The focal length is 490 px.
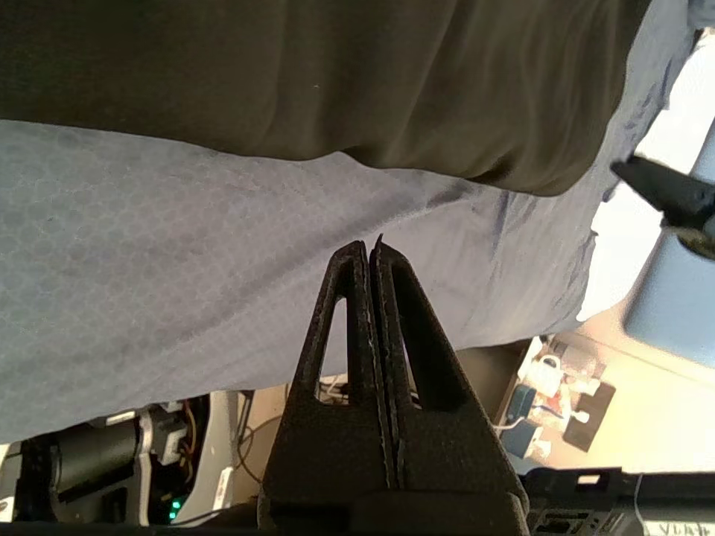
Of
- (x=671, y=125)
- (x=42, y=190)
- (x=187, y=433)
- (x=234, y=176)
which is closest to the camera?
(x=42, y=190)

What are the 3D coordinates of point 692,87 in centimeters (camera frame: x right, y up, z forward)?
(79.9, 43.2, 120.4)

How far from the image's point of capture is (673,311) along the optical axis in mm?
1451

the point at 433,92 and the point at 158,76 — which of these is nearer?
the point at 158,76

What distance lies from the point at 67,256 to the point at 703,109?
5.145 ft

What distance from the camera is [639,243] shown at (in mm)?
1316

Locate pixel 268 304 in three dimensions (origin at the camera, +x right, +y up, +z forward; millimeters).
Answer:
(-51, -21, 271)

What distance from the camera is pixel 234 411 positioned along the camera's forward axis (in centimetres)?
82.1

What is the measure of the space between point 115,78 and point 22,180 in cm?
6.0

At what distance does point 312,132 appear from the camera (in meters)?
0.193

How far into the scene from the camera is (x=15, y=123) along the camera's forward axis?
0.453 feet

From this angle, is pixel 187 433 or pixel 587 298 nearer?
pixel 187 433

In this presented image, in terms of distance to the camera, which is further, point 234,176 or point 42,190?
point 234,176

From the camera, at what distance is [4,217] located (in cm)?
14.6

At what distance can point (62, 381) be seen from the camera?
192 millimetres

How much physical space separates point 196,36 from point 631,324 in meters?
1.639

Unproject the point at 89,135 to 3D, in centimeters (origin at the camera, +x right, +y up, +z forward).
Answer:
(-9.1, 4.5, 15.6)

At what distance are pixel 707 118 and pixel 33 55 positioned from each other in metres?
1.648

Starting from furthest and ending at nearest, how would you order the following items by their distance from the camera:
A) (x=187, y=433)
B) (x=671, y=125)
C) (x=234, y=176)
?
(x=671, y=125) → (x=187, y=433) → (x=234, y=176)

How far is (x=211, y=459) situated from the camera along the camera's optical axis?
0.800 meters

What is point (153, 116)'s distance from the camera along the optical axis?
12.9cm

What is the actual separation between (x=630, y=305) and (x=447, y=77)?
58.74 inches

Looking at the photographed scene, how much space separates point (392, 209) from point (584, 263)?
0.905m
